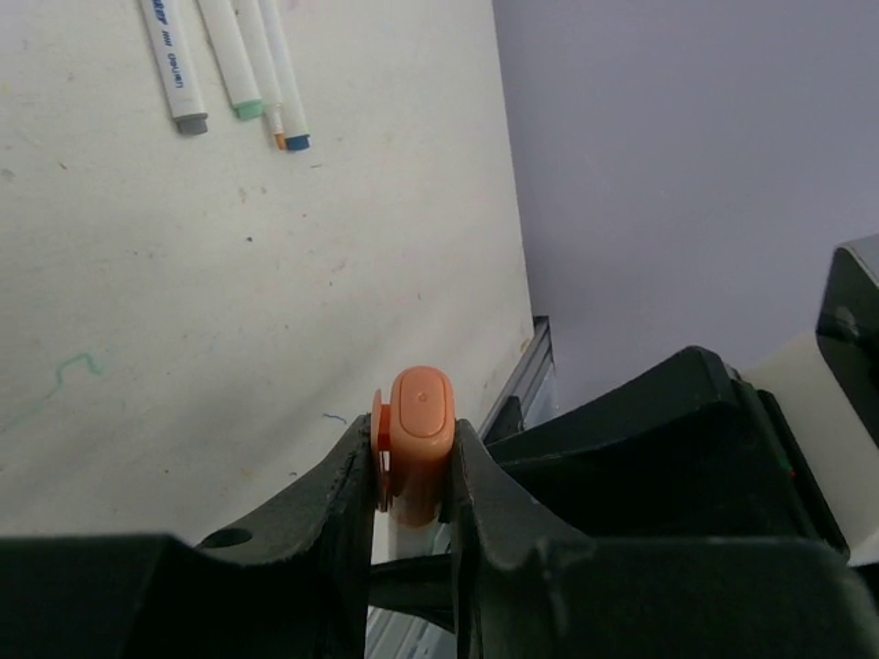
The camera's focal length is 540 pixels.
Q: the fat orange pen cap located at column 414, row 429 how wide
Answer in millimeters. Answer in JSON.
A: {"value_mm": 18}
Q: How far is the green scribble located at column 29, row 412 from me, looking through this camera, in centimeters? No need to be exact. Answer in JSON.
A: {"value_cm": 17}
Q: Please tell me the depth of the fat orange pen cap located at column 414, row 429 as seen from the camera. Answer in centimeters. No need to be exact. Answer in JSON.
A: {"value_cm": 12}
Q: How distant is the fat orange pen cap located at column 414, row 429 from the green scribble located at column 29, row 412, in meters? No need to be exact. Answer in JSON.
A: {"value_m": 0.13}
